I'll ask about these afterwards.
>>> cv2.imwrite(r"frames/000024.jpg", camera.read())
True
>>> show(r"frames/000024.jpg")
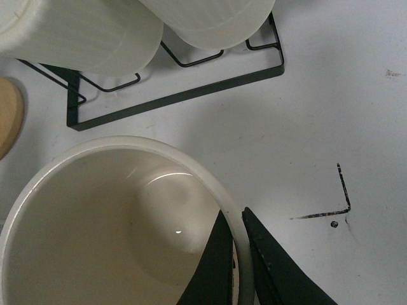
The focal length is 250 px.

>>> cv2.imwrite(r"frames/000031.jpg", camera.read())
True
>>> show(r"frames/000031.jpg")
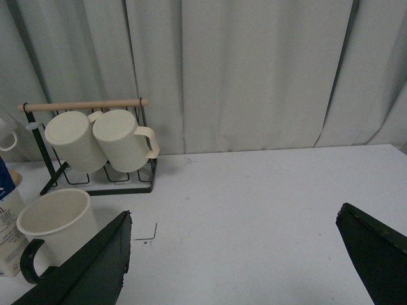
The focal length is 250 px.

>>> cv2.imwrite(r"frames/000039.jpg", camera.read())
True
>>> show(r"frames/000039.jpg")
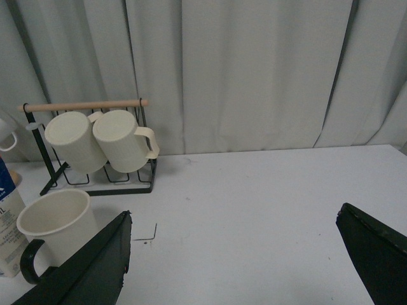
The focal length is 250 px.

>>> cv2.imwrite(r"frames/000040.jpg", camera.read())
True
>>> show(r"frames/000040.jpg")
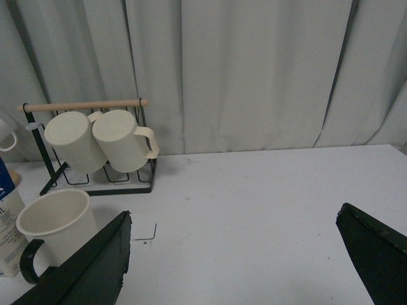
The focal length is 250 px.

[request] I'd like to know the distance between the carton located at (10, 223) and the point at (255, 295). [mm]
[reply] Looks like 345 mm.
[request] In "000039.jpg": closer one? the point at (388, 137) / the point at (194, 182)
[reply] The point at (194, 182) is nearer the lens.
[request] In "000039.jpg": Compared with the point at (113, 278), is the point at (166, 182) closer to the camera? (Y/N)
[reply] N
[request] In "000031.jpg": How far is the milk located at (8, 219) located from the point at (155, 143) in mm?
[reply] Around 246 mm, point to point.
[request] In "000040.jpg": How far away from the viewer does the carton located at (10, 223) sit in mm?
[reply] Close to 343 mm.
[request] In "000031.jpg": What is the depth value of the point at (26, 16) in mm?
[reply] I'd say 455 mm.
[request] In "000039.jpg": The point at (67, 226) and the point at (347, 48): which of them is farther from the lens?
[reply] The point at (347, 48).
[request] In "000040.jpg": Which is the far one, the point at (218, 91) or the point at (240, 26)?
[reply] The point at (218, 91) is farther.
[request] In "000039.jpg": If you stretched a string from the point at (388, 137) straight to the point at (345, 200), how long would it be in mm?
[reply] 299 mm or so.
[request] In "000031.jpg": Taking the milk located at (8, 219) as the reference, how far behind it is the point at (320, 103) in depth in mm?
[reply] It's 236 mm farther away.
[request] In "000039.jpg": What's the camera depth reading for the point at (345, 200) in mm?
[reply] The camera is 490 mm from the point at (345, 200).
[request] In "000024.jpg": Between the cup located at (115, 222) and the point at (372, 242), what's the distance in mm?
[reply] It's about 169 mm.
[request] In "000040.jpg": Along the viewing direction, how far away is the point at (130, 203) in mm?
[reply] Close to 494 mm.
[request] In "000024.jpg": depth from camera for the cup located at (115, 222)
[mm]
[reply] Estimated at 145 mm.
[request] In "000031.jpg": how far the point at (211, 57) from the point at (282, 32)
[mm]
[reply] Approximately 144 mm.
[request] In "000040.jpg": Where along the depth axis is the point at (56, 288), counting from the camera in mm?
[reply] Looks like 62 mm.
